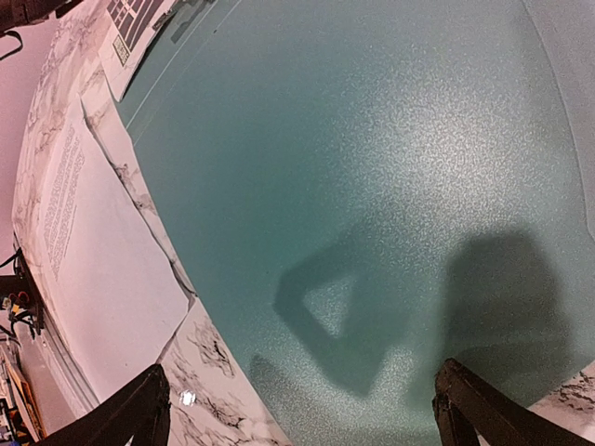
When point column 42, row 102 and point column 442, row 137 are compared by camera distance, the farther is point column 42, row 102.
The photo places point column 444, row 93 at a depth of 0.097 m.
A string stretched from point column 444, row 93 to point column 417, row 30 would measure 0.030 m.
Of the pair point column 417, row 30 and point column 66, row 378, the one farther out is point column 66, row 378.
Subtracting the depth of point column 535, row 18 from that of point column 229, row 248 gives 0.066 m.
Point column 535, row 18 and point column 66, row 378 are 0.557 m apart.
